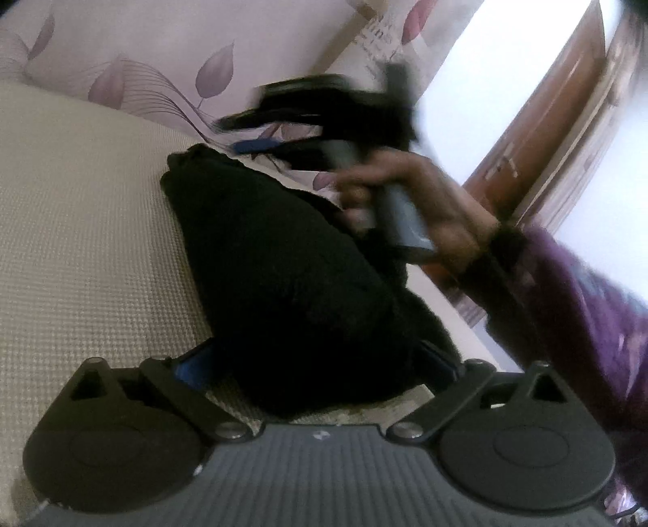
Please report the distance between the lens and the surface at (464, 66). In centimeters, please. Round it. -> about 56 centimeters
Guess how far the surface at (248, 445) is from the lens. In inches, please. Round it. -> about 2 inches
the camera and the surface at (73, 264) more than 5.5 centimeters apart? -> yes
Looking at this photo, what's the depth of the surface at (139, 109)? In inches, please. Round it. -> about 14 inches
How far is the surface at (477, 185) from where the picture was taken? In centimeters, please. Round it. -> about 93 centimeters
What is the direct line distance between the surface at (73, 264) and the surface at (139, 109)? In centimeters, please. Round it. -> about 36 centimeters
